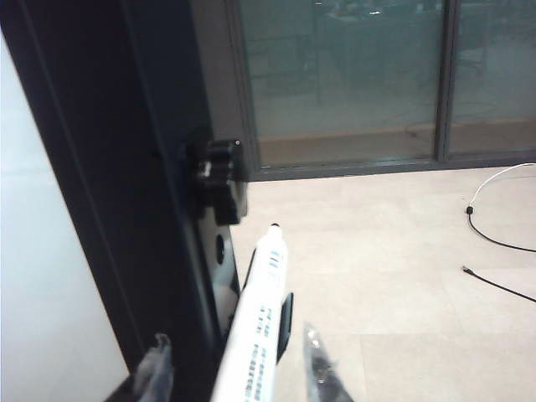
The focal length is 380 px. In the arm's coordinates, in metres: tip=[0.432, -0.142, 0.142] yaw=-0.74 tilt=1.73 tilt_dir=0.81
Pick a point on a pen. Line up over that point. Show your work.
Pen: pixel (255, 327)
Where the gripper would land: (239, 363)
Offset right in the image ≈ 0.003 m
Offset up in the image ≈ 0.014 m
Image right, in the arm's axes = (cos(yaw), sin(yaw)) = (cos(-0.74), sin(-0.74)) = (0.738, -0.674)
Image up, in the arm's axes = (-sin(yaw), cos(yaw)) = (0.674, 0.738)
Move = offset right * image right + offset up * image up = 0.003 * (0.738, -0.674) + 0.014 * (0.674, 0.738) = (0.012, 0.008) m
New position = tip + move = (0.432, -0.142) + (0.012, 0.008) = (0.444, -0.134) m
Distance to move = sqrt(0.012^2 + 0.008^2) = 0.014 m
Lined up already (within 0.02 m)? 0.014 < 0.02, so yes
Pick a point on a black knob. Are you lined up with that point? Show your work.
Black knob: pixel (213, 163)
Where the gripper would land: (239, 363)
Offset right in the image ≈ 0.000 m
Offset up in the image ≈ 0.009 m
Image right, in the arm's axes = (cos(yaw), sin(yaw)) = (cos(-0.74), sin(-0.74)) = (0.738, -0.674)
Image up, in the arm's axes = (-sin(yaw), cos(yaw)) = (0.674, 0.738)
Move = offset right * image right + offset up * image up = 0.000 * (0.738, -0.674) + 0.009 * (0.674, 0.738) = (0.006, 0.007) m
New position = tip + move = (0.432, -0.142) + (0.006, 0.007) = (0.438, -0.135) m
Distance to move = sqrt(0.006^2 + 0.007^2) = 0.009 m
Lined up (within 0.02 m)? 0.009 < 0.02, so yes
